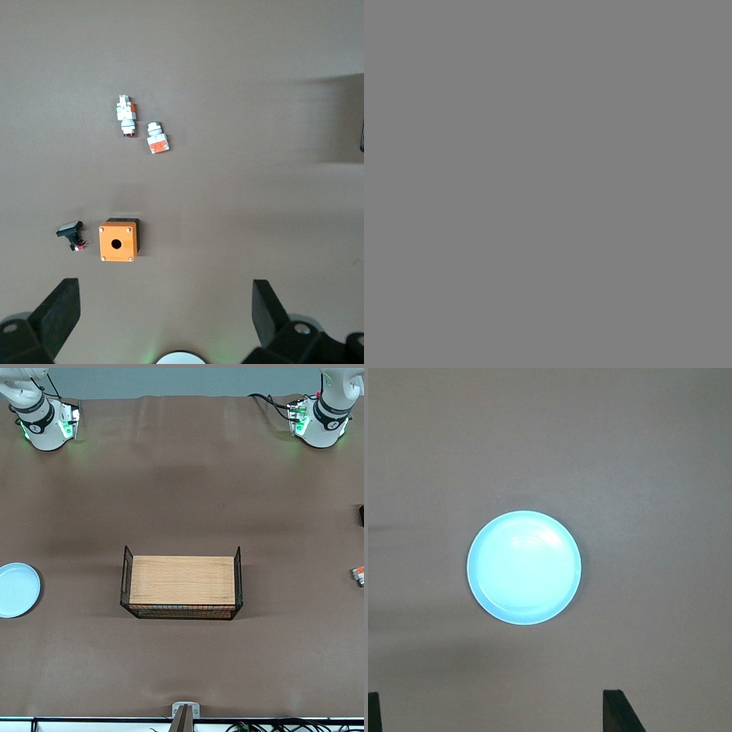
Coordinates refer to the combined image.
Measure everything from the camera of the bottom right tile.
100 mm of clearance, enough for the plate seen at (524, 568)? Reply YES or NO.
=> NO.
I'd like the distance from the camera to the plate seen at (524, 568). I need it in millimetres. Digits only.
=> 628
